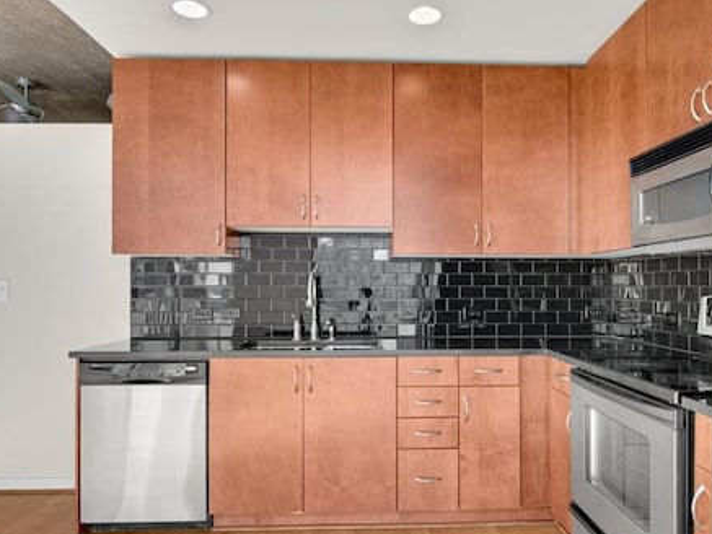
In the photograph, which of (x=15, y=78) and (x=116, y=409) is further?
(x=15, y=78)

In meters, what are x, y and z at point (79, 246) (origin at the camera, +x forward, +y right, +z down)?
(3.53, -1.66, -0.12)

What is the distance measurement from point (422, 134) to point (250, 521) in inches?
85.9

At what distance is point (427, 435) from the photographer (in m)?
2.78

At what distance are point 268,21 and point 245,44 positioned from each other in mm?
290

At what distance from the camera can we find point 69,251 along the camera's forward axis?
139 inches

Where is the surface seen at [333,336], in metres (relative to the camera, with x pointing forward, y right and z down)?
(3.25, -0.13, 0.40)

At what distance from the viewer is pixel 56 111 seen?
473 centimetres

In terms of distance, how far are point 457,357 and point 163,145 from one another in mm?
1879

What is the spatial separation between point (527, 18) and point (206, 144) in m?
1.72

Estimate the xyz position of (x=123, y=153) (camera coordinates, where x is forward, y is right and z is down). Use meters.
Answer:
(3.04, -1.21, -0.59)

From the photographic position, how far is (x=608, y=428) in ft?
6.65

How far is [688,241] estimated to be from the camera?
1.99 metres

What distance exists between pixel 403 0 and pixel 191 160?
137cm

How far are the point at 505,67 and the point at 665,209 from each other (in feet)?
4.36

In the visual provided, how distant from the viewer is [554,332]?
10.9ft

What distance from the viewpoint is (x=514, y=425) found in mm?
2771

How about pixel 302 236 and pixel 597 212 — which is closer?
pixel 597 212

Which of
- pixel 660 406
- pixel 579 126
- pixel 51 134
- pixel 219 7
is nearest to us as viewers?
pixel 660 406

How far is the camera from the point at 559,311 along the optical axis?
333cm

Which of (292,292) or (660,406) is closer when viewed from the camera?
(660,406)

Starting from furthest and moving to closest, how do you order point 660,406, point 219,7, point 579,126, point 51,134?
1. point 51,134
2. point 579,126
3. point 219,7
4. point 660,406

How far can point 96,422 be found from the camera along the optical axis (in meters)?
2.79
